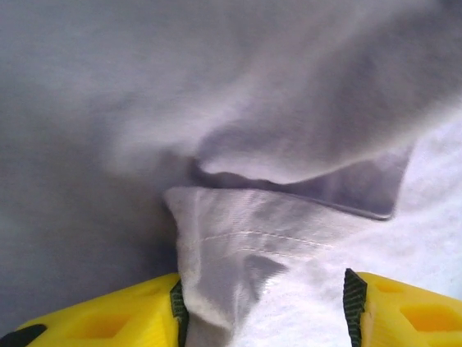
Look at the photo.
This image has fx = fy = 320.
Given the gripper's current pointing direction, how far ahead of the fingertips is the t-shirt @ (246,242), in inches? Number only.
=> 1
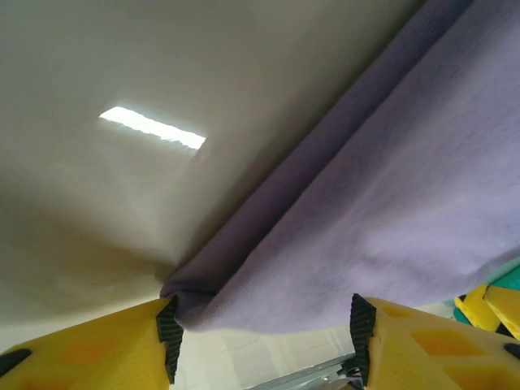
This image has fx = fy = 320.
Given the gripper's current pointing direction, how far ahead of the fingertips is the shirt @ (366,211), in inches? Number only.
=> 1
